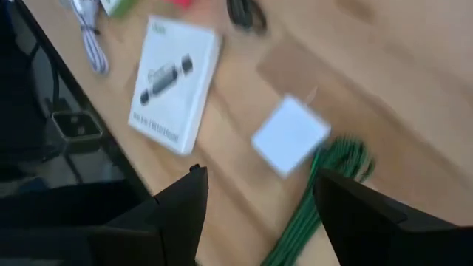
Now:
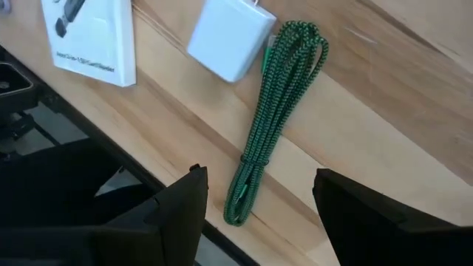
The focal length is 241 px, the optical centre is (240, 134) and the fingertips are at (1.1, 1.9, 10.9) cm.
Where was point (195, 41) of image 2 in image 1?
[262, 134]
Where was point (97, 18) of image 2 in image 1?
[178, 97]
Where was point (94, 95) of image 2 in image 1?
[150, 153]
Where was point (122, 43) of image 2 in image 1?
[192, 120]
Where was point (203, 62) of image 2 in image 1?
[263, 151]
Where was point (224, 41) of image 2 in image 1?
[285, 141]
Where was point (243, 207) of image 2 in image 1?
out of view
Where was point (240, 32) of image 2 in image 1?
[301, 137]
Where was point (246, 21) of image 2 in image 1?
[307, 130]
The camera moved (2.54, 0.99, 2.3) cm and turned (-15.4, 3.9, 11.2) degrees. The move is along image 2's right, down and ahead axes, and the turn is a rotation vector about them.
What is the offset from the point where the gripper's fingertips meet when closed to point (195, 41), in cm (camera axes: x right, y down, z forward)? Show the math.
Same point in image 1: (262, 134)
Lens distortion: small
With the camera's turn undone = (262, 134) rotated by (15.4, -3.9, -11.2) degrees = (239, 65)
Shift in x = 239 - 195 = 44 px
Pixels from centre = 239 - 240 = -1 px
Depth = (focal length · move right - pixels from centre · move ahead) / shift = (241 · 2.54 - (-1) · 2.3) / 44 = (612.14 - (-2.3)) / 44 = 614.44 / 44 = 14.0 cm
Right of the camera = (x - centre x) · depth / focal length = (195 - 240) · 14.0 / 241 = -2.6 cm
Down from the camera = (y - centre y) · depth / focal length = (41 - 134) · 14.0 / 241 = -5.4 cm
Offset = (right, down, depth) - fingertips = (-2.6, -5.4, 14.0) - (1.1, 1.9, 10.9) = (-3.7, -7.3, 3.1) cm
Would the fingertips close on that exact spot? no
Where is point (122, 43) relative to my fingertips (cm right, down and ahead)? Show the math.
Same point in image 1: (192, 120)
Lens distortion: small
With the camera's turn undone = (192, 120) rotated by (15.4, -3.9, -11.2) degrees = (163, 64)
Shift in x = 163 - 122 = 41 px
Pixels from centre = 163 - 240 = -77 px
Depth = (focal length · move right - pixels from centre · move ahead) / shift = (241 · 2.54 - (-77) · 2.3) / 41 = (612.14 - (-177.1)) / 41 = 789.24 / 41 = 19.2 cm
Right of the camera = (x - centre x) · depth / focal length = (122 - 240) · 19.2 / 241 = -9.4 cm
Down from the camera = (y - centre y) · depth / focal length = (43 - 134) · 19.2 / 241 = -7.2 cm
Offset = (right, down, depth) - fingertips = (-9.4, -7.2, 19.2) - (1.1, 1.9, 10.9) = (-10.5, -9.1, 8.3) cm
Would the fingertips close on that exact spot? no
